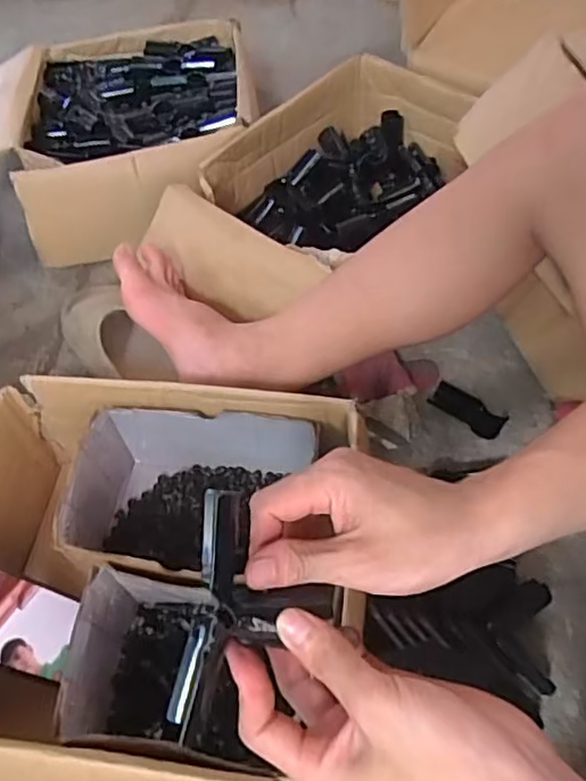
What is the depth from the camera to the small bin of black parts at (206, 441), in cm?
59.2
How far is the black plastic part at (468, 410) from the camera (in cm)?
70.5
